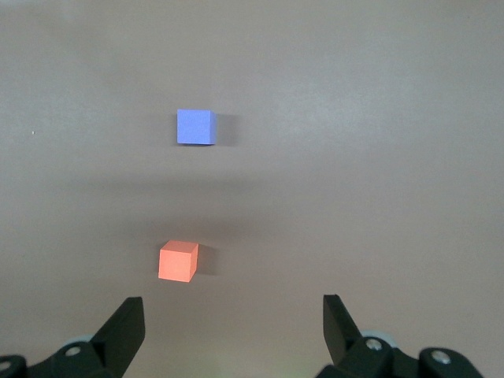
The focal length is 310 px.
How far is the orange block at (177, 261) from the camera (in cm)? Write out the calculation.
Real size ~ 8.0 cm
Edge pixels: (176, 281), (180, 241)
Size in the image = sqrt((180 - 176)**2 + (281 - 241)**2) = 40 px
Distance = focal length * real size / size in the image = 310 * 8.0 / 40 = 62.0 cm
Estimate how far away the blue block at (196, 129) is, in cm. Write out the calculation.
Real size ~ 5.9 cm
Edge pixels: (196, 109), (196, 143)
Size in the image = 143 - 109 = 34 px
Distance = focal length * real size / size in the image = 310 * 5.9 / 34 = 53.8 cm
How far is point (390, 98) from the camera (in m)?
0.572
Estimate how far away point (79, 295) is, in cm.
68.1
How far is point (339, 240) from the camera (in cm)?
62.5
